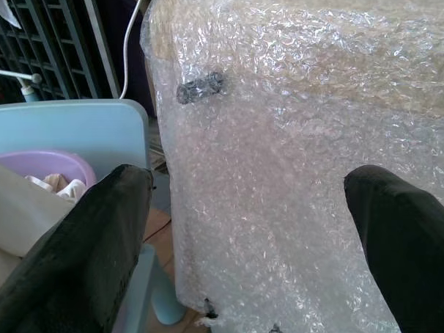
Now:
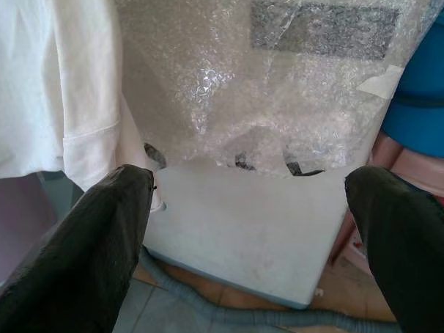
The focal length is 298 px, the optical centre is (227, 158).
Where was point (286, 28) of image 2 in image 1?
out of view
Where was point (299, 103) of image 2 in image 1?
out of view
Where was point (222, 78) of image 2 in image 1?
out of view
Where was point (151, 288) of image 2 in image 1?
out of view
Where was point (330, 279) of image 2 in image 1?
out of view
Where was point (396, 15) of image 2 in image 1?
out of view
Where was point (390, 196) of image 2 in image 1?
on the gripper
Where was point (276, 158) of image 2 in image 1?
out of view
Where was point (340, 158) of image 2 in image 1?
out of view
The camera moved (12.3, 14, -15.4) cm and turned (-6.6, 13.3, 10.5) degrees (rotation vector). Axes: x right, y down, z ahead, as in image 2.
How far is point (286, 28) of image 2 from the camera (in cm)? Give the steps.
Same point in image 1: out of view, so can't triangulate
Depth by eye ≈ 28.8 cm
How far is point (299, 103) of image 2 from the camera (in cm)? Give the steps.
Same point in image 1: out of view, so can't triangulate
Depth by eye ≈ 32.0 cm
